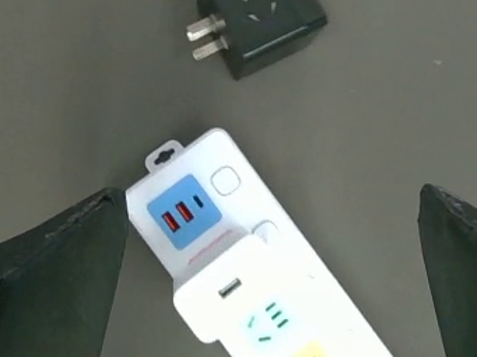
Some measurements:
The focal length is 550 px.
> Which is safer from a crop that removes the bottom part of the photo, the plug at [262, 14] or the white power strip?
1) the white power strip 2) the plug
2
> Trimming the image upward from its lower edge, which of the plug or the white power strip is the first to be trimmed off?
1) the white power strip 2) the plug
1
